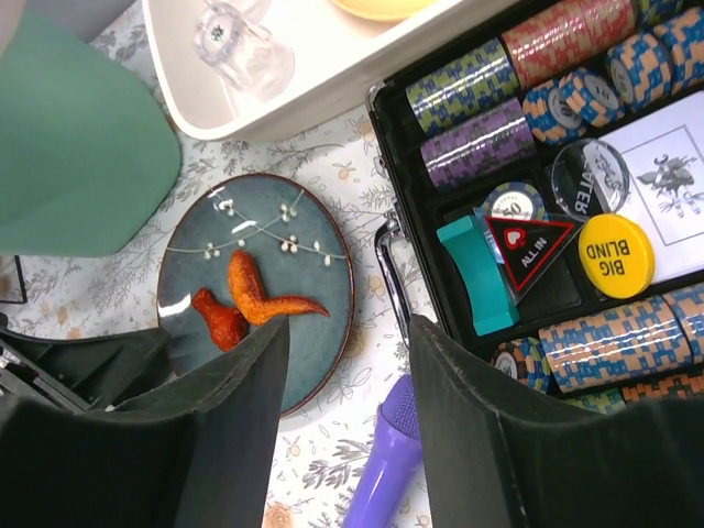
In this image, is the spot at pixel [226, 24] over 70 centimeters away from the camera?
no

